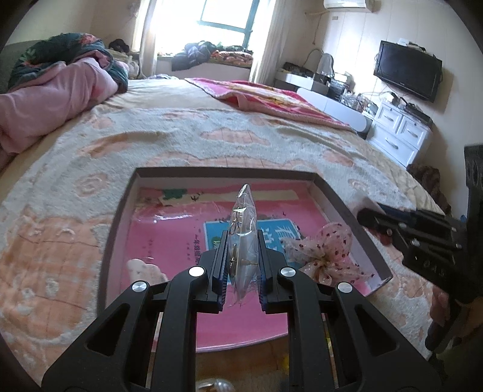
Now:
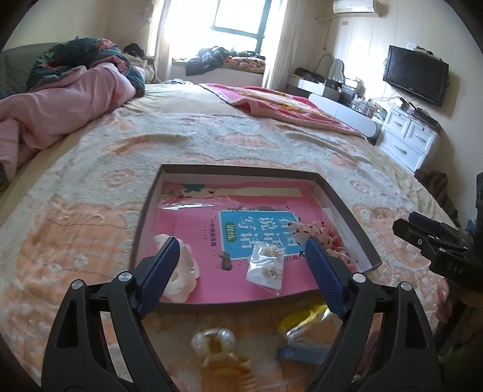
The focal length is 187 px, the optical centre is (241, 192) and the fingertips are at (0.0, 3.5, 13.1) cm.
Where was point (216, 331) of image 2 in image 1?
[212, 382]
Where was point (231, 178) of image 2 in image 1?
[217, 181]
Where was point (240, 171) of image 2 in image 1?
[227, 172]
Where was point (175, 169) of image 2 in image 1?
[152, 172]
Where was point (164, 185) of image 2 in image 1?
[140, 192]
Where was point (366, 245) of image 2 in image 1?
[374, 255]
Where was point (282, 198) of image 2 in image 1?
[276, 203]
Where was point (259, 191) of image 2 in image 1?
[250, 195]
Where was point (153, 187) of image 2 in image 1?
[125, 195]
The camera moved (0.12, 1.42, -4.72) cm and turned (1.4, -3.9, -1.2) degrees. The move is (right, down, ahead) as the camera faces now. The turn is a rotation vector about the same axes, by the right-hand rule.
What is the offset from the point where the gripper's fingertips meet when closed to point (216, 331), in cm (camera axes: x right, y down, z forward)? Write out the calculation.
Same point in image 1: (212, 382)
Lens distortion: too large to triangulate
Depth by eye ≈ 11.6 cm
Right of the camera ≈ -1.9 cm
Down from the camera ≈ 11.0 cm
From the fingertips = (right, down, depth) - fingertips = (-1.9, 11.0, 11.6) - (0.0, 3.5, 13.1) = (-1.9, 7.5, -1.5) cm
Between the fingers? no
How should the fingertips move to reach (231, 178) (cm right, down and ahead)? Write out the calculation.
Same point in image 1: (217, 181)
Lens distortion: small
Without the rotation = (217, 181) rotated by (-1.4, 3.9, 1.2) degrees = (230, 185)
Shift in y = 185 - 178 = 7 px, too small to triangulate
Depth by eye ≈ 33.1 cm
Right of the camera = (x - centre x) * depth / focal length = (231 - 241) * 33.1 / 187 = -1.8 cm
Down from the camera = (y - centre y) * depth / focal length = (178 - 192) * 33.1 / 187 = -2.5 cm
From the fingertips = (right, down, depth) - fingertips = (-1.8, -2.5, 33.1) - (0.0, 3.5, 13.1) = (-1.8, -6.0, 20.0) cm
Between the fingers? no
